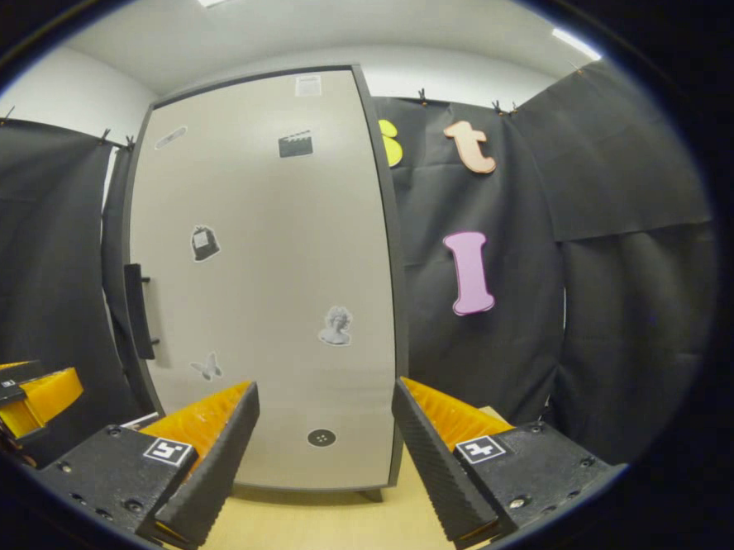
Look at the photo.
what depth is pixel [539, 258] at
72.6 cm
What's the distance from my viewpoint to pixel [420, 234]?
71.9 cm
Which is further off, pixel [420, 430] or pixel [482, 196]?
pixel [482, 196]
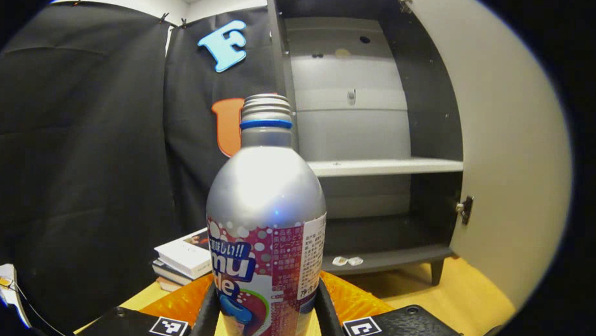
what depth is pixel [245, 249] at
7.5 cm
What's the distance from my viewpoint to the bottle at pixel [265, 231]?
7.5 cm
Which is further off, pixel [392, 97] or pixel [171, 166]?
pixel [171, 166]
